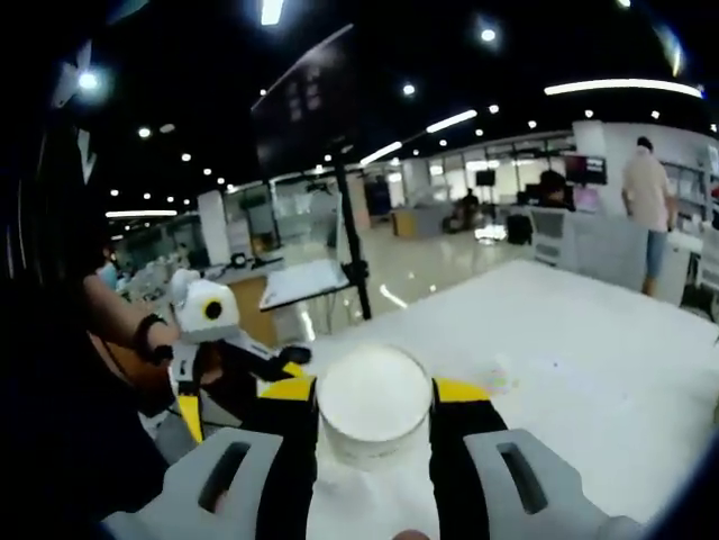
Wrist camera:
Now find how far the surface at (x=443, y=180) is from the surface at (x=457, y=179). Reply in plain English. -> In the real scene, the surface at (x=457, y=179) and the surface at (x=443, y=180) are separated by 38 cm, point to point.
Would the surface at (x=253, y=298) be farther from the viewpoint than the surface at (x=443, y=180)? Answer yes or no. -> no
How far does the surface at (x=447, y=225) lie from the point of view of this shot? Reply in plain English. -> The depth at the surface at (x=447, y=225) is 534 cm.
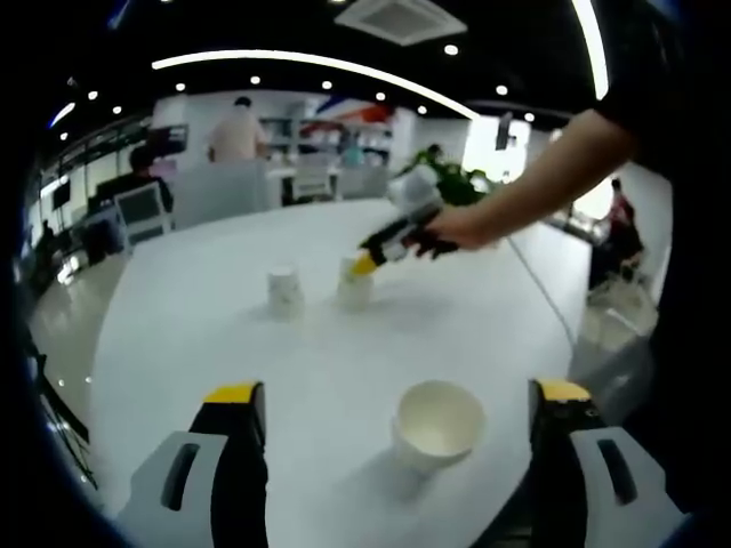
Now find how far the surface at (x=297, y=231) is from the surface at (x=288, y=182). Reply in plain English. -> In the real scene, the surface at (x=288, y=182) and the surface at (x=297, y=231) are separated by 220 cm, point to point.
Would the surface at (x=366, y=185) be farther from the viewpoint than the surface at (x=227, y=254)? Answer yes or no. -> yes
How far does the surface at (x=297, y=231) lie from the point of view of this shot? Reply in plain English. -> The depth at the surface at (x=297, y=231) is 78 cm.
